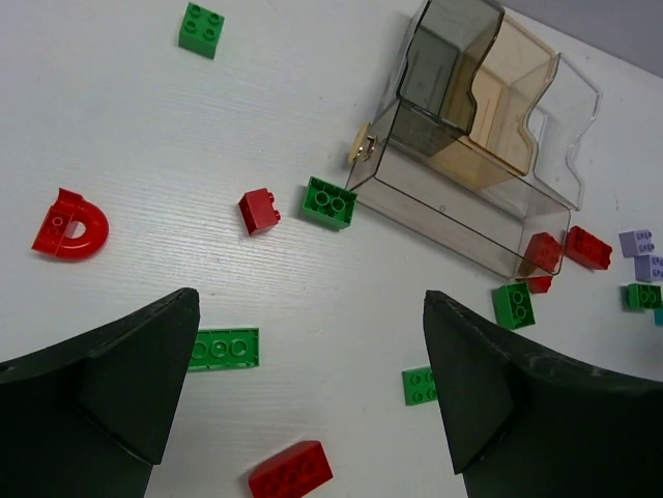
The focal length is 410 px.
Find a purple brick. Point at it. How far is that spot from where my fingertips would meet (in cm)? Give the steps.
Where the fingertips would meet: pixel (309, 298), depth ≈ 14.9 cm
Purple brick: pixel (636, 243), depth ≈ 52.1 cm
Forward = object depth - fingertip depth = 52.1 - 14.9 = 37.2 cm
Right of the fingertips ≈ 41.0 cm
Down from the fingertips ≈ -2.9 cm
Total distance = √(forward² + right² + down²) = √(37.2² + 41.0² + (-2.9)²) = 55.4 cm
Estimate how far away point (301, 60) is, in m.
0.402
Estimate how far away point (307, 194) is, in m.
0.359
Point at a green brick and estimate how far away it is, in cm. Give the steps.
Location: (329, 202)
Edge pixels: (305, 195), (353, 214)
Size in the image = √((353 - 305)² + (214 - 195)²) = 52 px
True size ≈ 4.7 cm
Distance from the camera = focal length × true size / size in the image = 410 × 4.7 / 52 = 37.1 cm
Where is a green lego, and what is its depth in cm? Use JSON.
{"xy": [201, 28], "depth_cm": 34.8}
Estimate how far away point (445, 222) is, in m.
0.391
